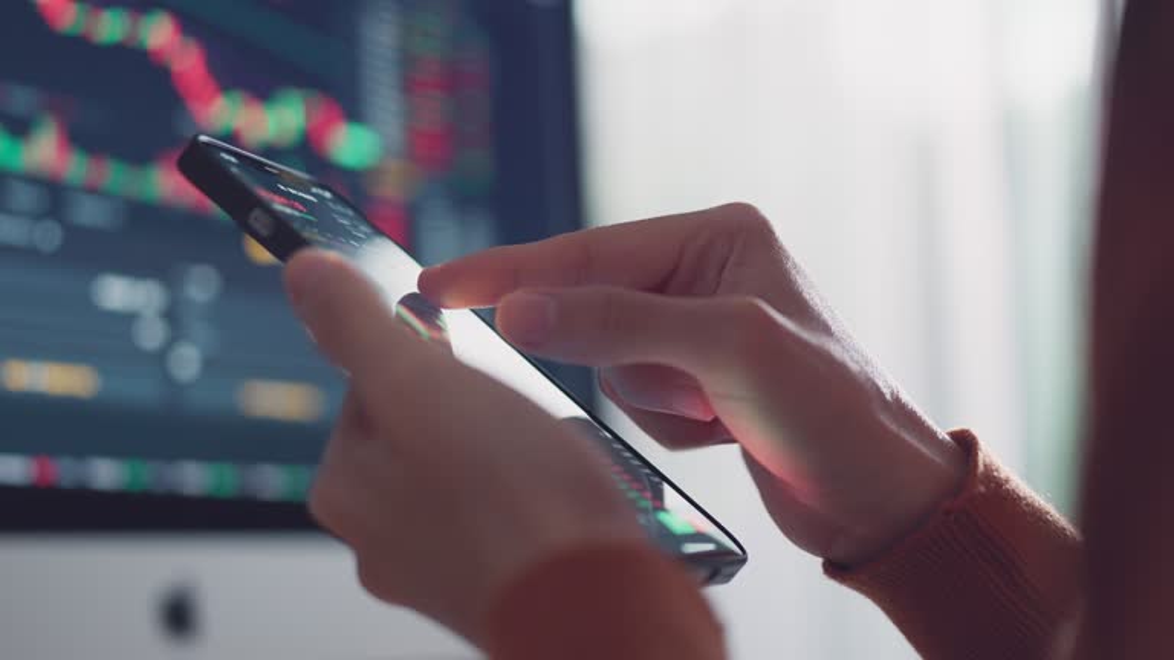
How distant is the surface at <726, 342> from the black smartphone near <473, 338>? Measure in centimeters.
~7.3 centimeters

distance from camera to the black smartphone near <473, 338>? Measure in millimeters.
~433 millimeters

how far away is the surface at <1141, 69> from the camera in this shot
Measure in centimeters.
~27.2 centimeters

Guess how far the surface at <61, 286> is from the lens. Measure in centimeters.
~57.9 centimeters

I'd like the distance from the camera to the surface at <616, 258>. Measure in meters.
~0.457 meters

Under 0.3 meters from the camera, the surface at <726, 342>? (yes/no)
No

